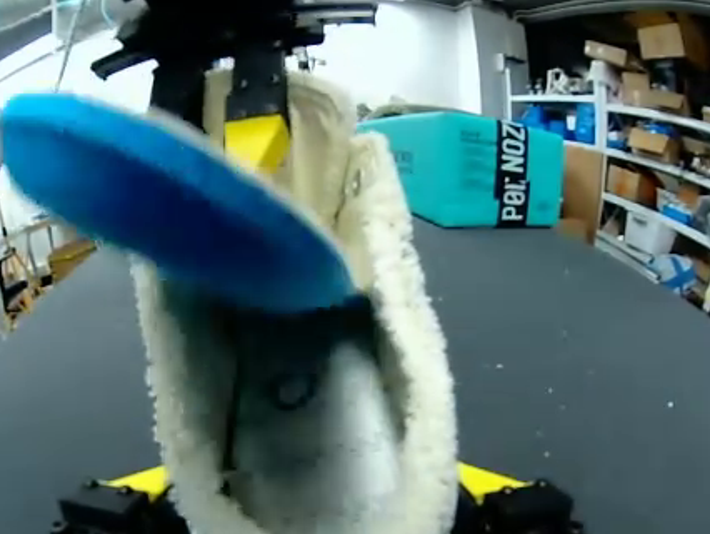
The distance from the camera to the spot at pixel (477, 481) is 7.7 centimetres.
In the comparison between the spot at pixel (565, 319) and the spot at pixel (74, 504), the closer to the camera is the spot at pixel (74, 504).
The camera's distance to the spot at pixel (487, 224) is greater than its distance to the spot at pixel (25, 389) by 31.0 centimetres.
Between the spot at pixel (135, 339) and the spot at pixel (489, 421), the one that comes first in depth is the spot at pixel (489, 421).
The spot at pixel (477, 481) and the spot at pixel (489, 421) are 5.6 centimetres apart.
